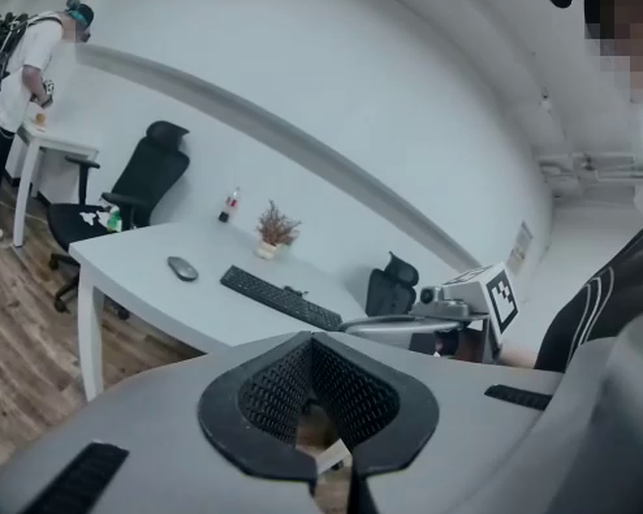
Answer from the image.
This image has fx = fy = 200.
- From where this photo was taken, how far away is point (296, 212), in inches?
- 50 in, roughly.
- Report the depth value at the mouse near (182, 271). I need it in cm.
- Maybe 43 cm.
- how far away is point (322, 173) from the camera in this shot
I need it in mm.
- Looks like 1245 mm.
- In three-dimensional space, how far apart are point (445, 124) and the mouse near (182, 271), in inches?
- Close to 72 in.
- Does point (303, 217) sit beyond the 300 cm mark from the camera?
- No
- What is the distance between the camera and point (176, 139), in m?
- Estimated at 0.88 m.
